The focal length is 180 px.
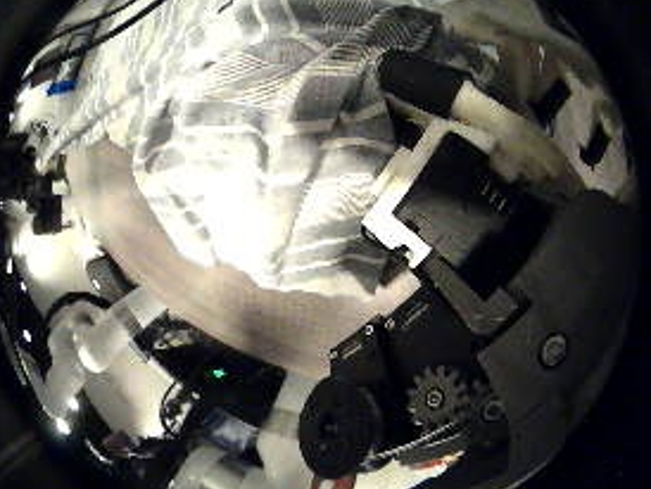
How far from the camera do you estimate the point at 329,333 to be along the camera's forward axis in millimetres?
153

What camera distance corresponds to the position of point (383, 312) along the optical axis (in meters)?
0.128

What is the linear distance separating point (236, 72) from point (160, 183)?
0.360 feet

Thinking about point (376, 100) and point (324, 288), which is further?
point (324, 288)

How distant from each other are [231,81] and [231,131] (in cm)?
3.2

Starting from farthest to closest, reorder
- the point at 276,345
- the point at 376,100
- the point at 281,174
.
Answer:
1. the point at 276,345
2. the point at 281,174
3. the point at 376,100

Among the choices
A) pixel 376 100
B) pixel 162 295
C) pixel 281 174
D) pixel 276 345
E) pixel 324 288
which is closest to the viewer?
pixel 376 100

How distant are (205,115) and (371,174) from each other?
0.115 metres

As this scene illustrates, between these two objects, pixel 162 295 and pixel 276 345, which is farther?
pixel 162 295

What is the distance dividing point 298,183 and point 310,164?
1.2 centimetres

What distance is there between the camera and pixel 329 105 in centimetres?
7.3

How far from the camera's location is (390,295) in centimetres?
12.0

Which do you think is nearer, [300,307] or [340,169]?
[340,169]

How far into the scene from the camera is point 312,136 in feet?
0.268

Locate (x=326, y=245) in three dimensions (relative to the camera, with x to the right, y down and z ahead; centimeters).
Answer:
(0.1, 0.1, 10.9)

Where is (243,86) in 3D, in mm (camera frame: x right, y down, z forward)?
(-46, -91, 73)

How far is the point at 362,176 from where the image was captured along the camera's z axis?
8.8cm

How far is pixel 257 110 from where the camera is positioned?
0.265ft

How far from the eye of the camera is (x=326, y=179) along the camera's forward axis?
0.093 meters

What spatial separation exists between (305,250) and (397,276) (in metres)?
0.062

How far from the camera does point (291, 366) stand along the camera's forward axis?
205 mm

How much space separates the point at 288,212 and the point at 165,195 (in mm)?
114

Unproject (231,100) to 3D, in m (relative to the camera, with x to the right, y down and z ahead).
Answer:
(-0.056, -0.087, 0.079)
